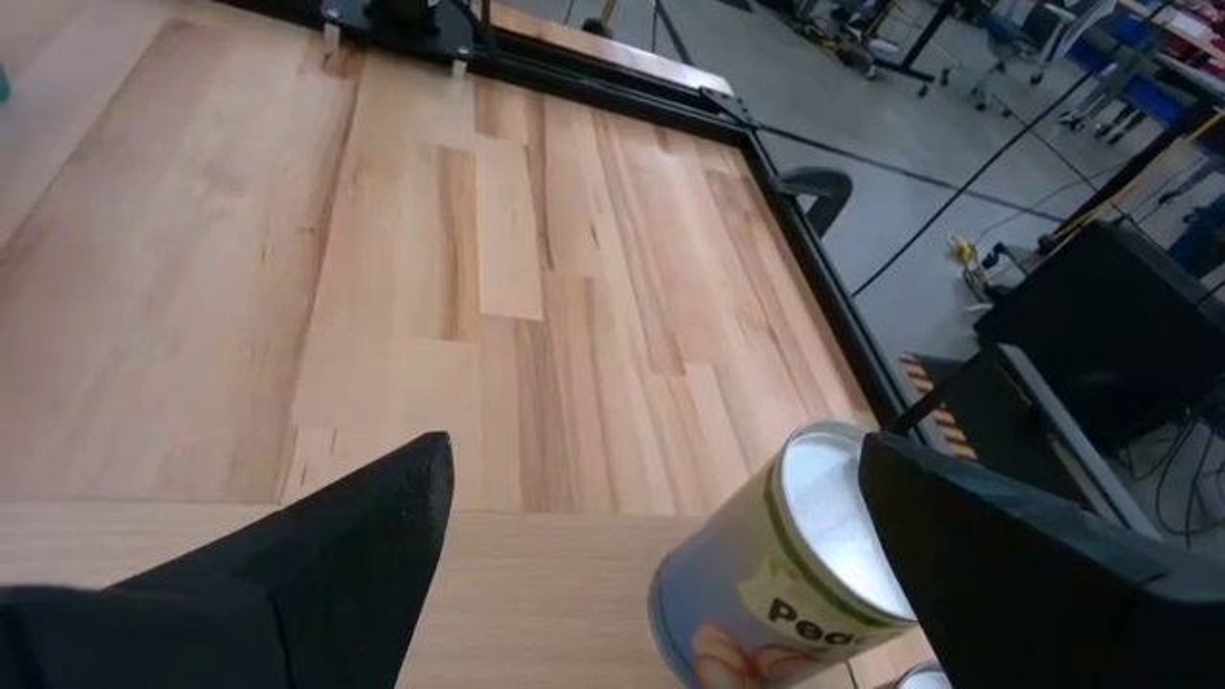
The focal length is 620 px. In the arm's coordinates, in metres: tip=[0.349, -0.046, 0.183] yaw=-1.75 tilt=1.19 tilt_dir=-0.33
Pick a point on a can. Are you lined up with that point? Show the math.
Can: pixel (776, 601)
Going straight down, the gripper lands: below the picture
Error right in the picture ≈ 0.073 m
Error up in the picture ≈ 0.015 m
Picture right, in the arm's axes = (cos(yaw), sin(yaw)) = (cos(-1.75), sin(-1.75)) = (-0.178, -0.984)
Picture up, in the arm's axes = (-sin(yaw), cos(yaw)) = (0.984, -0.178)
Move = error right × picture right + error up × picture up = 0.073 × (-0.178, -0.984) + 0.015 × (0.984, -0.178) = (0.002, -0.075) m
Target = tip + move = (0.349, -0.046) + (0.002, -0.075) = (0.351, -0.121) m
Length of the move = √(0.002² + (-0.075)²) = 0.075 m
Lined up (within 0.02 m)? 0.075 ≥ 0.02, so no
